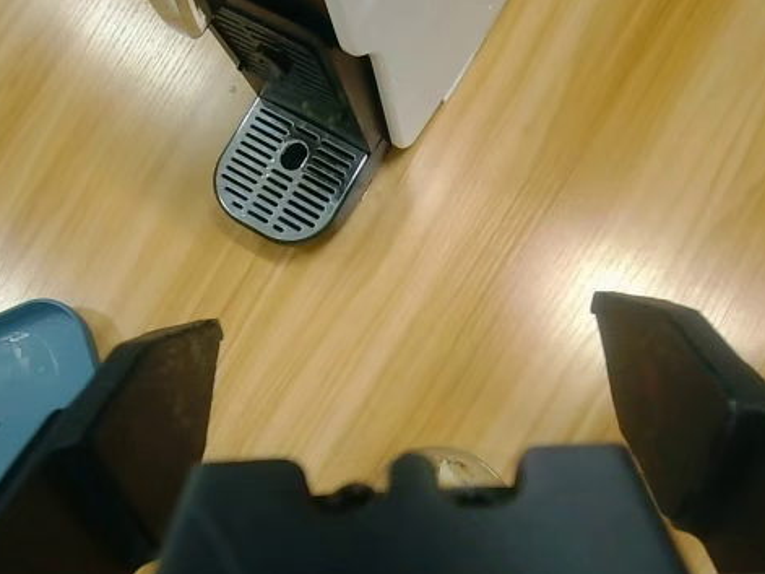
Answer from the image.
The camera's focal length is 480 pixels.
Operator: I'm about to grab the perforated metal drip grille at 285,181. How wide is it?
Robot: roughly 0.082 meters
